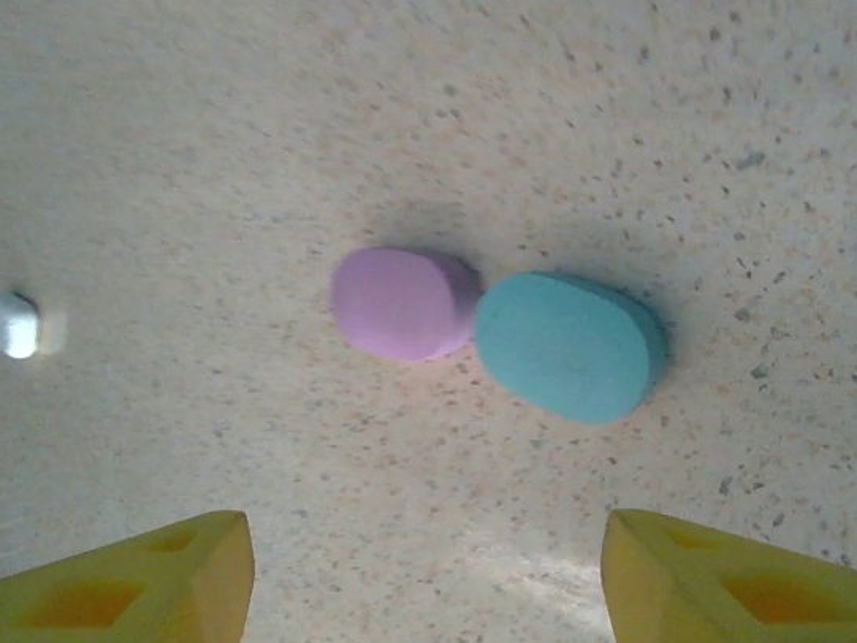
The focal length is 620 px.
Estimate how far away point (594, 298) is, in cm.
18.1
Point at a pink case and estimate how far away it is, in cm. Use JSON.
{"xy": [401, 303], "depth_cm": 22.4}
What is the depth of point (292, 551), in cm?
31.1
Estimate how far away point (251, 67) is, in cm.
30.0
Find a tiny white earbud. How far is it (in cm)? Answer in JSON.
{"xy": [13, 327], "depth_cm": 45.7}
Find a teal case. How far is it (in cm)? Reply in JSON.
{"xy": [566, 346], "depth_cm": 18.7}
